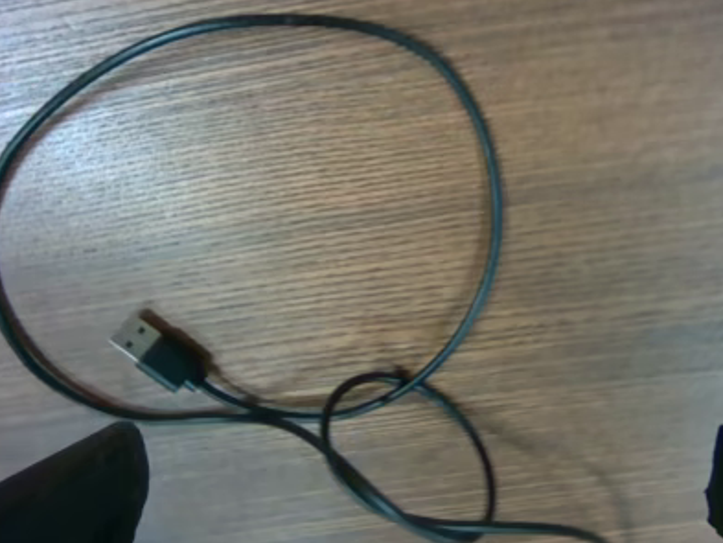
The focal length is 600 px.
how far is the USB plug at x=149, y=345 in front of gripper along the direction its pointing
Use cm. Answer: 10.2 cm
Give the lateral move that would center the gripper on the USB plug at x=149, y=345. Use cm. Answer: 10.2 cm left
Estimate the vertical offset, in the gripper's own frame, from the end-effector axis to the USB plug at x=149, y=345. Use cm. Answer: 5.1 cm down
